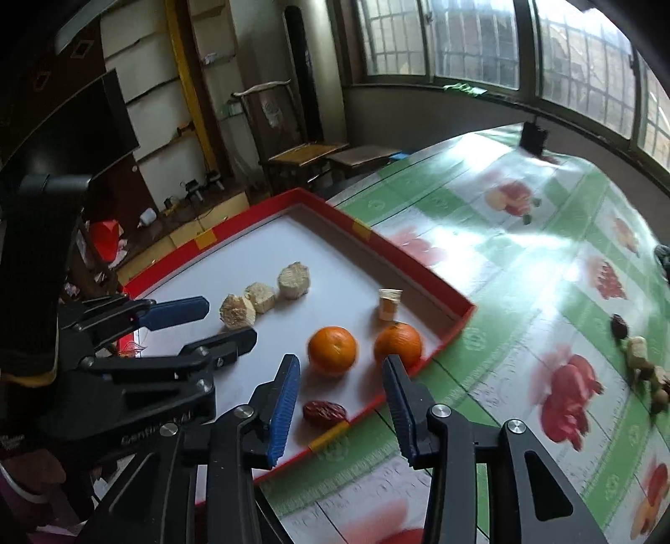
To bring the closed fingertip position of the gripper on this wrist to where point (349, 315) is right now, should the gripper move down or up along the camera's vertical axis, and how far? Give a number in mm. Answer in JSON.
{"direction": "up", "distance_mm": 22}

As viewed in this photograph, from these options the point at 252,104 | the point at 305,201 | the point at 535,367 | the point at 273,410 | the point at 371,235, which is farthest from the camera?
the point at 252,104

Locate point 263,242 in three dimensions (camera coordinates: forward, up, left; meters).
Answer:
(0.288, 0.065, 0.086)

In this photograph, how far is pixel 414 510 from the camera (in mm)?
112

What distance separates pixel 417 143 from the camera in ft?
4.569

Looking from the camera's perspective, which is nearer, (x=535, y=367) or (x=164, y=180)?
(x=535, y=367)

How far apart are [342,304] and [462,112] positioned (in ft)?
4.838

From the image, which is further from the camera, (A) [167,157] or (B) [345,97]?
(B) [345,97]

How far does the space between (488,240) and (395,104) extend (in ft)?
5.256

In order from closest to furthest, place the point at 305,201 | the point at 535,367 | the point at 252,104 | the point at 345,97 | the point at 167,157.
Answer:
the point at 535,367 < the point at 305,201 < the point at 252,104 < the point at 167,157 < the point at 345,97

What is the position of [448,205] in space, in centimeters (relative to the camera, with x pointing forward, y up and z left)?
(29.8, 12.0, -14.4)

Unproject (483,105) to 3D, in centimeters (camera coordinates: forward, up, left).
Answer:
(89.7, 100.4, -76.2)

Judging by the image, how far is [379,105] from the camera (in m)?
1.399

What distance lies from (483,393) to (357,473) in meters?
0.104

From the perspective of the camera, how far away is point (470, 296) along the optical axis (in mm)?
214

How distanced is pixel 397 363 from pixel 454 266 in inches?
6.81

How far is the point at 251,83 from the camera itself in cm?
126.7

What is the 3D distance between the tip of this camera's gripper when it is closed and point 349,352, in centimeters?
3.2

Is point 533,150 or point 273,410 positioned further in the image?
point 533,150

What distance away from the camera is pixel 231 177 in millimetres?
1674

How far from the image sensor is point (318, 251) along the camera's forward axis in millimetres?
264

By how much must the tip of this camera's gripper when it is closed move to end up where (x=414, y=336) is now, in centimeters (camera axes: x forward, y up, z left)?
(2.6, 1.2, -4.7)

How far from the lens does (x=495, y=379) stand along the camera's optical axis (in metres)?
0.160

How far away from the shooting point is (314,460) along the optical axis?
144 mm

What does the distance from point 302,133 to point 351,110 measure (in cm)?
43.9

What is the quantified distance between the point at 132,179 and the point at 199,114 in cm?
65.2

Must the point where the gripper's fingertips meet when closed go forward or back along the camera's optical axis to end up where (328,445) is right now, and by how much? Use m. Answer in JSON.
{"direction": "forward", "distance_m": 0.021}
